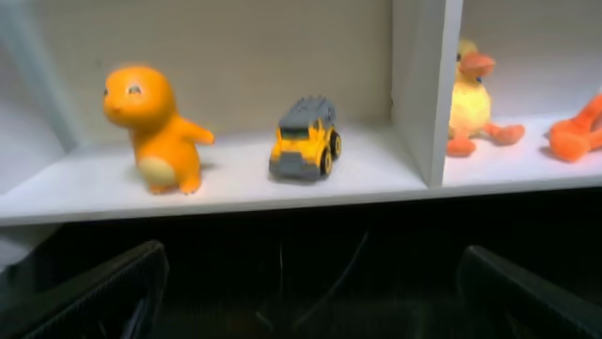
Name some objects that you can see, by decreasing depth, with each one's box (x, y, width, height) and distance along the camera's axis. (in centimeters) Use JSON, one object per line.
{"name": "yellow duck plush", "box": [447, 40, 78, 116], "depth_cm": 33.6}
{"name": "yellow toy truck", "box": [269, 97, 72, 84], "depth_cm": 30.7}
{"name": "orange dinosaur toy", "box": [549, 93, 53, 69], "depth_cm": 29.3}
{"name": "orange dinosaur toy", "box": [103, 67, 111, 127], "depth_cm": 28.0}

